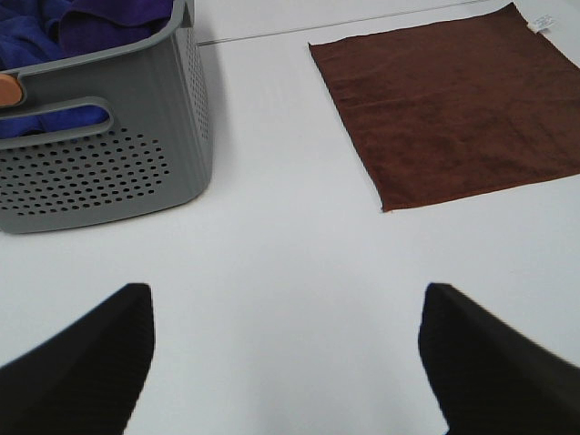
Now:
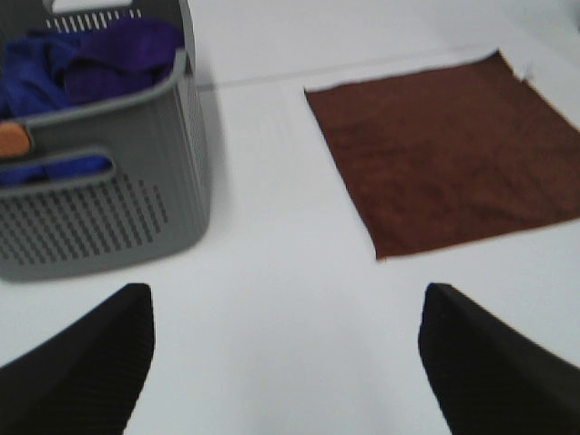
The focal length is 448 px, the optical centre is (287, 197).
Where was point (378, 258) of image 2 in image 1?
[384, 211]
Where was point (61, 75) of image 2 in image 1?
[55, 30]
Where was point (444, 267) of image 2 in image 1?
[453, 219]
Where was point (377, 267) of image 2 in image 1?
[383, 219]
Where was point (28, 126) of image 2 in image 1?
[19, 76]
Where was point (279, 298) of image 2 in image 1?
[283, 252]
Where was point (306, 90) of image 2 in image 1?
[310, 44]
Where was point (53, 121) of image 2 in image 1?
[44, 66]
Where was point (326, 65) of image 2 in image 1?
[331, 18]
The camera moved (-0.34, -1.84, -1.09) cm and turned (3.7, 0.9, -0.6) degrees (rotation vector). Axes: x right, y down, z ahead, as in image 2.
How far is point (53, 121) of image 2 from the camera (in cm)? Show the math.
Match in image 1: (44, 66)
Lens distortion: small
With the camera's turn undone = (44, 66) rotated by (-3.7, -0.9, 0.6) degrees = (40, 93)
Disparity in y = 93 - 121 = -28 px
Pixels from centre = 93 - 197 = -104 px
Depth = (focal length * move down - pixels from centre * move ahead) / disparity = (448 * (-1.84) - (-104) * (-1.09)) / (-28) = (-824.32 - 113.36) / (-28) = -937.68 / (-28) = 33.5 cm
